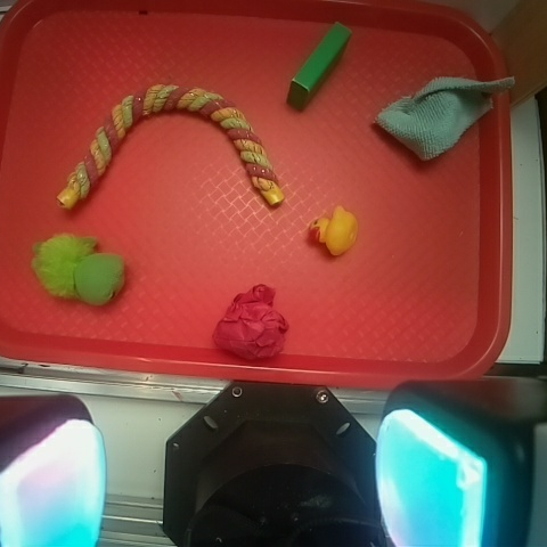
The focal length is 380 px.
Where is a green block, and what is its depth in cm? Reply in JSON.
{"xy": [320, 64], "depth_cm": 27.2}
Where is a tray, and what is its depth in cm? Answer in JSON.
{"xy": [225, 365], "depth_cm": 27.0}
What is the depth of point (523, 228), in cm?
29.2
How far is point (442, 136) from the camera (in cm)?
26.2
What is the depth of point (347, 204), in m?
0.288
